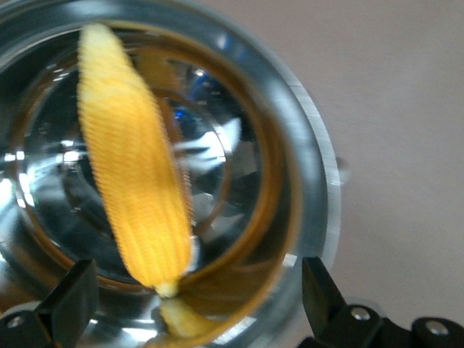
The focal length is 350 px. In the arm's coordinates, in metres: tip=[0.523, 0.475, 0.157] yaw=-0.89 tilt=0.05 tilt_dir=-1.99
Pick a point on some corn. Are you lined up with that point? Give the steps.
Corn: at (141, 184)
Where the gripper would land: (205, 184)
Gap right in the image ≈ -0.035 m
Gap up in the image ≈ 0.027 m
Image right, in the arm's axes = (cos(yaw), sin(yaw)) = (cos(-0.89), sin(-0.89)) = (0.629, -0.777)
Image up, in the arm's axes = (-sin(yaw), cos(yaw)) = (0.777, 0.629)
Move = gap right × image right + gap up × image up = -0.035 × (0.629, -0.777) + 0.027 × (0.777, 0.629) = (-0.001, 0.044) m
Target = tip + move = (0.523, 0.475) + (-0.001, 0.044) = (0.522, 0.519) m
Distance to move = √((-0.001)² + 0.044²) = 0.044 m
Lined up (within 0.02 m)? 0.044 ≥ 0.02, so no
